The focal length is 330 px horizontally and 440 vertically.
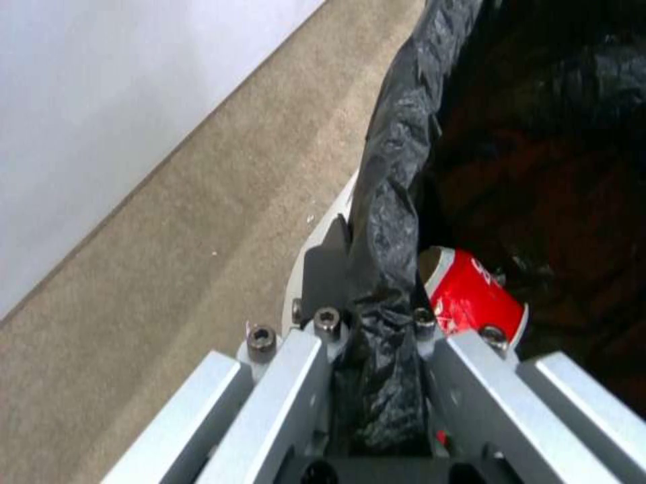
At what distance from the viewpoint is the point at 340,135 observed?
581 mm

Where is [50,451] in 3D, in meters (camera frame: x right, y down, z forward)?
(-0.273, 0.158, 0.327)

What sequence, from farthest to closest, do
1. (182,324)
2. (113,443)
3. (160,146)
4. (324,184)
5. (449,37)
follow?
1. (324,184)
2. (160,146)
3. (182,324)
4. (113,443)
5. (449,37)

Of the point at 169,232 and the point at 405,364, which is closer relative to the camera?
the point at 405,364

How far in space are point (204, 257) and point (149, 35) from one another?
203 mm

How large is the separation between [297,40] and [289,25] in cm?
5.0

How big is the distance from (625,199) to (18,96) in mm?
426

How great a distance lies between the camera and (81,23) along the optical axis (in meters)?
0.262

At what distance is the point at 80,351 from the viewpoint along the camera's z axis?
36.3cm

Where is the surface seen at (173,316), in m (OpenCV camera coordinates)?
(-0.183, 0.070, 0.401)

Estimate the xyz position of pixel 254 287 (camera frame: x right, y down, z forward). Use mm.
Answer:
(-92, 47, 441)

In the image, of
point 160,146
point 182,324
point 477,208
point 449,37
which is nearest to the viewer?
point 449,37

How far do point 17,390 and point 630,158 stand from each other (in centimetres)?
53.7

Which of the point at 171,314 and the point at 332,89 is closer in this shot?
the point at 171,314

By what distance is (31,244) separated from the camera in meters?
0.339

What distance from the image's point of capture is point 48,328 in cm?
36.3

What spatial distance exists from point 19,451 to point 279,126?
43.8 centimetres

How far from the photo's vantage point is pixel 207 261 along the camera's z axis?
1.431ft

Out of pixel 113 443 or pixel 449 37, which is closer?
pixel 449 37

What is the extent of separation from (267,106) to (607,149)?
46.8 centimetres

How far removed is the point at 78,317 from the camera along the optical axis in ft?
1.228

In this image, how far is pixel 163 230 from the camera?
0.436 meters

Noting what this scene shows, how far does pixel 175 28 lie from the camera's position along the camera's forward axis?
1.165 ft
